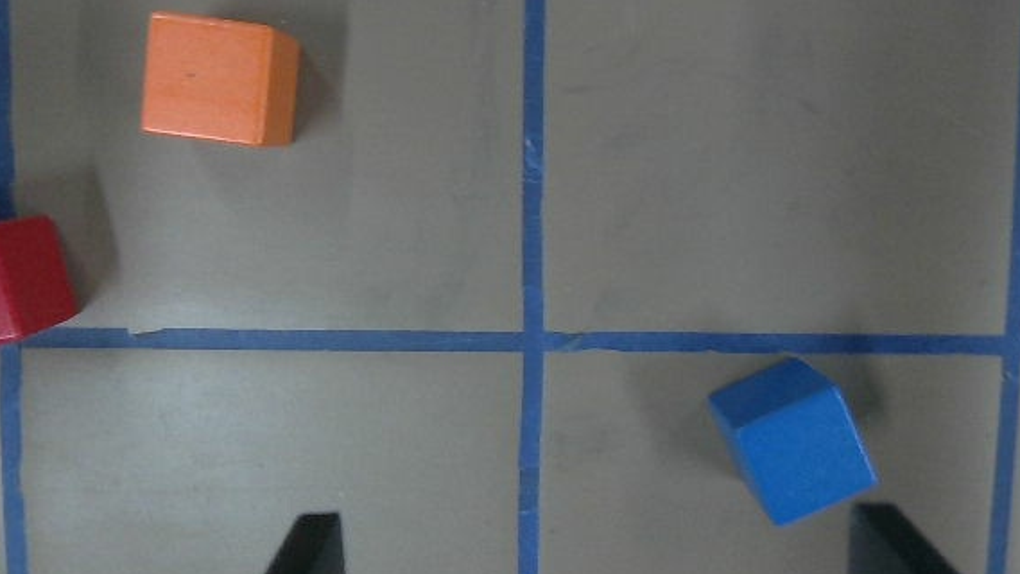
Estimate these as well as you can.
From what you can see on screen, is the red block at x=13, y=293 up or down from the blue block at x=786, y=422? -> Up.
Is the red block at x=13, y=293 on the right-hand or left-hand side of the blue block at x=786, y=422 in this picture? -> Left.
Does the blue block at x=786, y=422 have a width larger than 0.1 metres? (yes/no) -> No.
